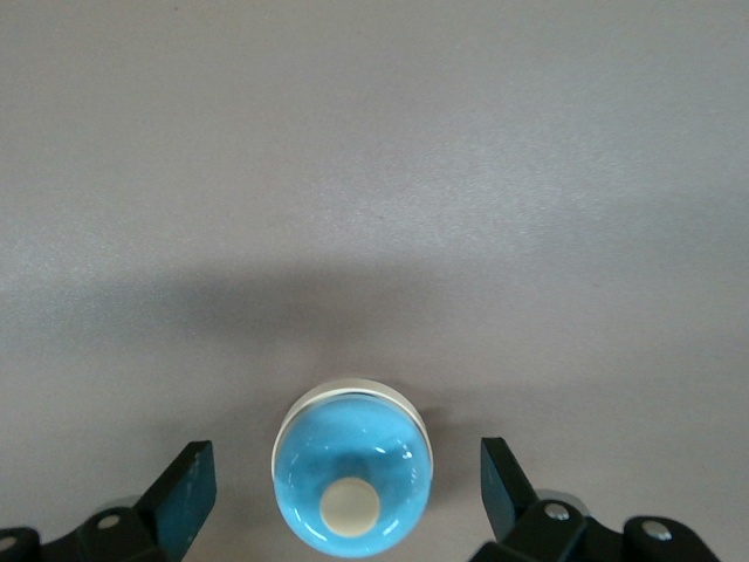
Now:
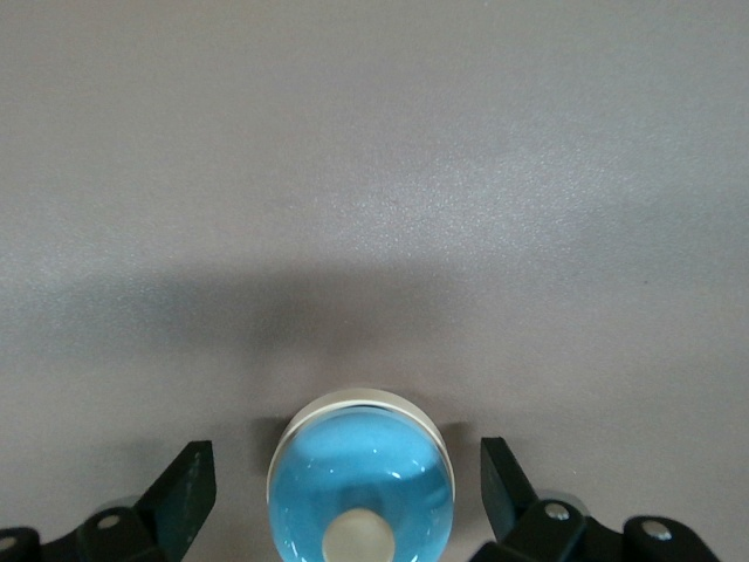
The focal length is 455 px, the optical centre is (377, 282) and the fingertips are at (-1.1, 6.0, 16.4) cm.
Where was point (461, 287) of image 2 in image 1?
[438, 291]
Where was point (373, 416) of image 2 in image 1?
[362, 401]
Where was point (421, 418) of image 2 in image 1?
[404, 403]
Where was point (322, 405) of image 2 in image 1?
[318, 393]
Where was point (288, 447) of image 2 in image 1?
[289, 431]
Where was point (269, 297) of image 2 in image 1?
[272, 301]
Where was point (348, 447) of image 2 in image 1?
[340, 428]
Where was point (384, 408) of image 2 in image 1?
[371, 394]
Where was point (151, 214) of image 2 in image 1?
[168, 229]
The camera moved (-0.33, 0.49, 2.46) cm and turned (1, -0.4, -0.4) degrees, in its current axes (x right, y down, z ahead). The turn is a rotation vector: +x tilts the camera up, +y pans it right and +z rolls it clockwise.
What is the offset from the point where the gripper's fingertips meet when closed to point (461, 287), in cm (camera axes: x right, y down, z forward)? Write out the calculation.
Same point in image 1: (438, 291)
Lens distortion: small
With the camera's turn undone = (438, 291) rotated by (-1, 0.4, 0.4) degrees = (441, 299)
Shift in x = 441 - 461 = -20 px
Pixels from centre = 441 - 377 = 64 px
Depth = (focal length × move right - pixels from centre × move ahead) / shift = (455 × (-0.33) - 64 × 2.46) / (-20) = (-150.15 - 157.44) / (-20) = -307.59 / (-20) = 15.4 cm
Right of the camera = (x - centre x) × depth / focal length = (461 - 377) × 15.4 / 455 = 2.8 cm
Down from the camera = (y - centre y) × depth / focal length = (287 - 282) × 15.4 / 455 = 0.2 cm
From the fingertips = (right, down, depth) - fingertips = (2.8, 0.2, 15.4) - (-1.1, 6.0, 16.4) = (3.9, -5.8, -1.0) cm
Between the fingers? no
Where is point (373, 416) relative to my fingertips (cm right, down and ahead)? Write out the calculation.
Same point in image 1: (362, 401)
Lens distortion: small
With the camera's turn undone = (362, 401) rotated by (-1, 0.4, 0.4) degrees = (364, 409)
Shift in x = 364 - 373 = -9 px, too small to triangulate
Estimated depth ≈ 14.4 cm
Right of the camera = (x - centre x) × depth / focal length = (373 - 377) × 14.4 / 455 = -0.1 cm
Down from the camera = (y - centre y) × depth / focal length = (416 - 282) × 14.4 / 455 = 4.2 cm
From the fingertips = (right, down, depth) - fingertips = (-0.1, 4.2, 14.4) - (-1.1, 6.0, 16.4) = (1.0, -1.8, -2.0) cm
Between the fingers? no
